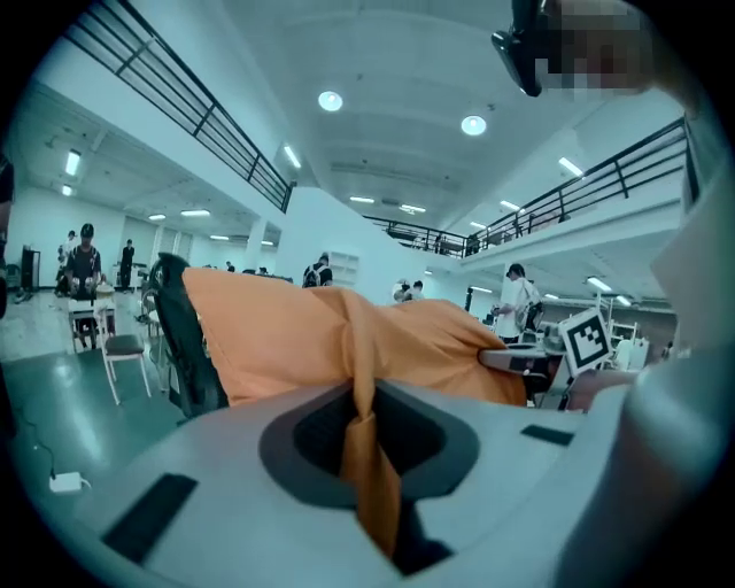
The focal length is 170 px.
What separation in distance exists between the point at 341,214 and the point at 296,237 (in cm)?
132.9

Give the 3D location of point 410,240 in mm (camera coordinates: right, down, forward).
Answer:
(1656, -1973, 6140)

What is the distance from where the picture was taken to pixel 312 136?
4.280 meters

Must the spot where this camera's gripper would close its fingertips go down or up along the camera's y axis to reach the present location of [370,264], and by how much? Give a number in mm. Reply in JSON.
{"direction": "up", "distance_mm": 777}

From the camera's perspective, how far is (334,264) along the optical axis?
4218 mm

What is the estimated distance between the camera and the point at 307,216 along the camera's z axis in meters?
4.301

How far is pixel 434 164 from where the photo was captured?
517.9 centimetres

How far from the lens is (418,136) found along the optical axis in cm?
411.8

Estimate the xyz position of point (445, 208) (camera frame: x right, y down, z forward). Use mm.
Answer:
(3970, -4290, 7727)

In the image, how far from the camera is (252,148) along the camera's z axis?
102.02 inches

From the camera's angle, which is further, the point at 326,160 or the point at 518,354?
the point at 326,160

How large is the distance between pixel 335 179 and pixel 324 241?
5053mm

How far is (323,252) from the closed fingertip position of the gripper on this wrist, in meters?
4.415

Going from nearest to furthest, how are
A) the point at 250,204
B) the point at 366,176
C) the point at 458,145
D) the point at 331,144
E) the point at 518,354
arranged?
the point at 518,354, the point at 250,204, the point at 458,145, the point at 331,144, the point at 366,176

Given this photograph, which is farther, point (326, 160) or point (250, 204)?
point (326, 160)

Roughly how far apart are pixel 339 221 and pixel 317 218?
599 mm

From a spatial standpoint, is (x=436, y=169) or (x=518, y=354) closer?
(x=518, y=354)

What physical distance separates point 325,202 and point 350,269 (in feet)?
6.522

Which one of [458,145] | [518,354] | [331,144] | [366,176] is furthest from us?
[366,176]

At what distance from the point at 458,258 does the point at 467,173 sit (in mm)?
3251

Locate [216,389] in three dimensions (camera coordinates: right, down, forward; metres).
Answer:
(-0.709, 0.458, 0.607)

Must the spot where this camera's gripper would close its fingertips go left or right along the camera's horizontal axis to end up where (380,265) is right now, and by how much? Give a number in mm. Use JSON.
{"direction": "right", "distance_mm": 363}

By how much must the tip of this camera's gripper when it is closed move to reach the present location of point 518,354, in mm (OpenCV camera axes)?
(199, 29, 73)

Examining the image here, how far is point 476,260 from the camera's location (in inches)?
187.50

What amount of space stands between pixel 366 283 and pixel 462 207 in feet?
18.823

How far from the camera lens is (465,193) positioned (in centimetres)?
590.1

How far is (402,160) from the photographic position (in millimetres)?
5363
